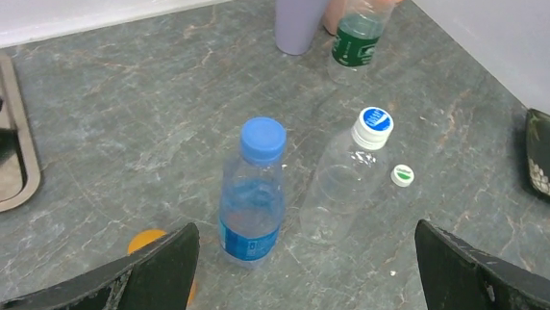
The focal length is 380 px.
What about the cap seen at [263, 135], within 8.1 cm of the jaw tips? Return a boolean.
False

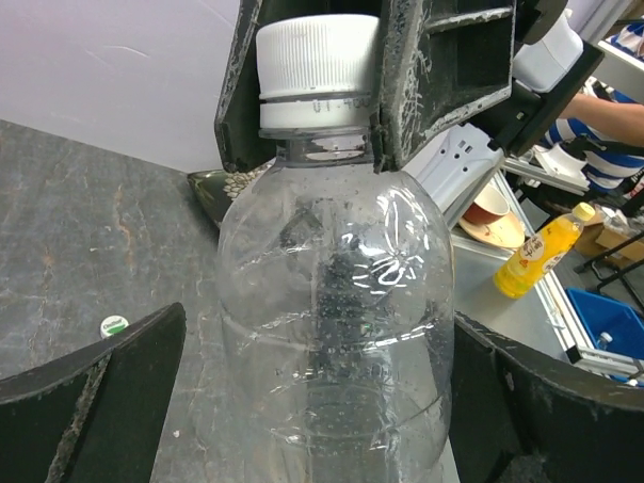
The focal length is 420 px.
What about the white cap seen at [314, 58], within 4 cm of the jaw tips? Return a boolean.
False

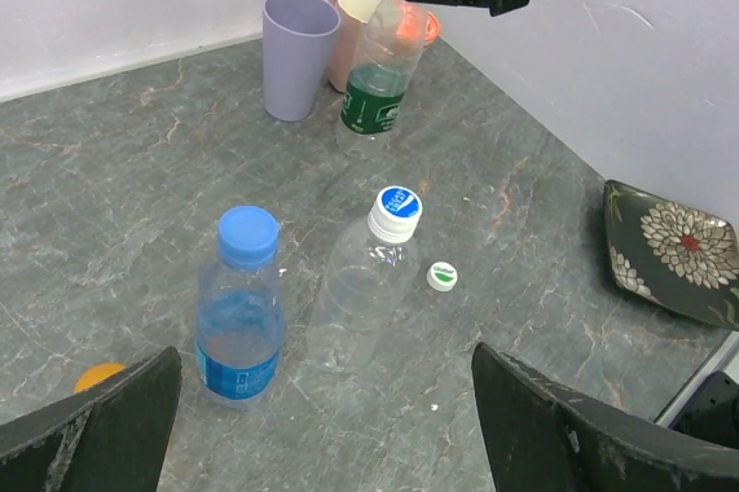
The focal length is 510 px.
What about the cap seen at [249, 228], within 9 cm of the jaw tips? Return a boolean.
False

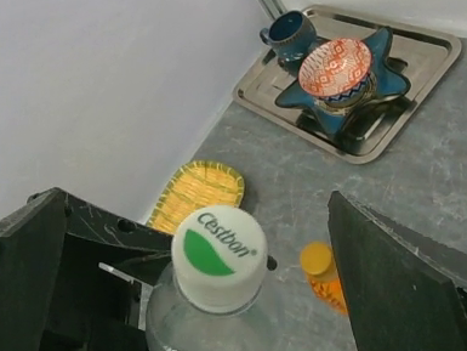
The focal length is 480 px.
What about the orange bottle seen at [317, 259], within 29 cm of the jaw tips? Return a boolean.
False

